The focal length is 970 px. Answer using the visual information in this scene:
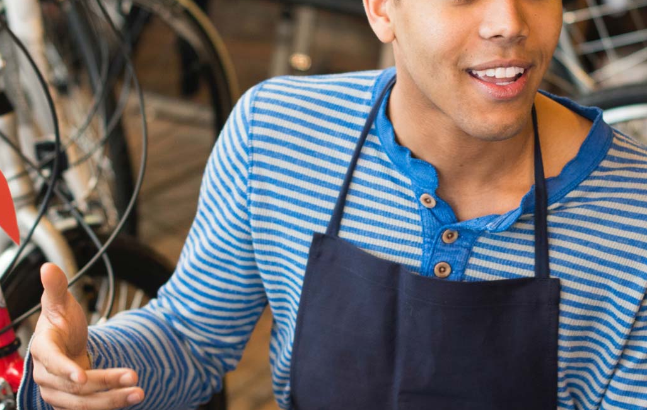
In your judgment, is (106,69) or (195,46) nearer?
(106,69)

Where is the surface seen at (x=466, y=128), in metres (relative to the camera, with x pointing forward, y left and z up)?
(0.97, -0.14, 0.08)

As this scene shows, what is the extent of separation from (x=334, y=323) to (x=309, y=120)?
0.23 m

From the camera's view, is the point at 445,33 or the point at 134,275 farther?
the point at 134,275

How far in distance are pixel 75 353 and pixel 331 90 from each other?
42 centimetres

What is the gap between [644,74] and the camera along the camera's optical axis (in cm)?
284

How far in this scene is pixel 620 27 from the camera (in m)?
3.60

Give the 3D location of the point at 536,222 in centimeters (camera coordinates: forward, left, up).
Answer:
(101, -22, -2)

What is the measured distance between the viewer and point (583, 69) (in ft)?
10.2

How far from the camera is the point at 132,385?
88cm

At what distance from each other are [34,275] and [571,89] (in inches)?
62.0

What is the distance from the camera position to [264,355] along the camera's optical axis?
2.37m

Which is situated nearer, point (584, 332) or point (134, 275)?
point (584, 332)

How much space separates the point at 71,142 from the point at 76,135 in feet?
0.21

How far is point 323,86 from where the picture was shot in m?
1.13

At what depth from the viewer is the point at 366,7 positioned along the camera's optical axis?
1091mm

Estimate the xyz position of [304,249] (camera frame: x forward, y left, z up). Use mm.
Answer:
(1076, 21, -49)

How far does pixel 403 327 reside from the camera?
40.5 inches

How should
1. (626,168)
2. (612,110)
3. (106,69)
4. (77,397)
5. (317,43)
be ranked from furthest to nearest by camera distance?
(317,43) > (612,110) > (106,69) > (626,168) > (77,397)

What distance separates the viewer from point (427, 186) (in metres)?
1.03

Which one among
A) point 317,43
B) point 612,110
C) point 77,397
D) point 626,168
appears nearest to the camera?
point 77,397

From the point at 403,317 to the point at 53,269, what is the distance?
1.22ft

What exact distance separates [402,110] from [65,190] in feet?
2.19
